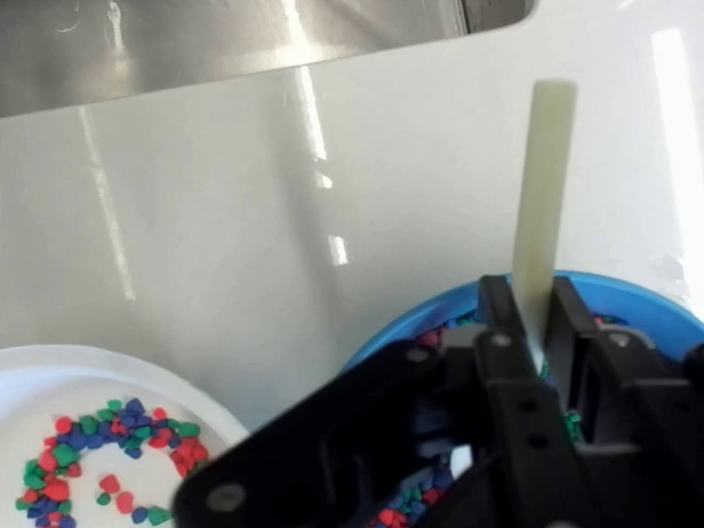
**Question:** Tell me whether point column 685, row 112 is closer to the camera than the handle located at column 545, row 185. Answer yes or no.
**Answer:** No.

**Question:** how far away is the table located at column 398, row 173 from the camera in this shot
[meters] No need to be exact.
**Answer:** 0.25 m.

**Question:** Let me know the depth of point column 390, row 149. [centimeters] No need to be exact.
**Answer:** 25 cm.

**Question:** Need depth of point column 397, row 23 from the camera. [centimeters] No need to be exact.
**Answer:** 40 cm.

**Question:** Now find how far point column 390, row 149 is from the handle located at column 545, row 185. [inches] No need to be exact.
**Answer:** 4 in.

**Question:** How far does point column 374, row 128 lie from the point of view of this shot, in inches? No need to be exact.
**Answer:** 10 in.

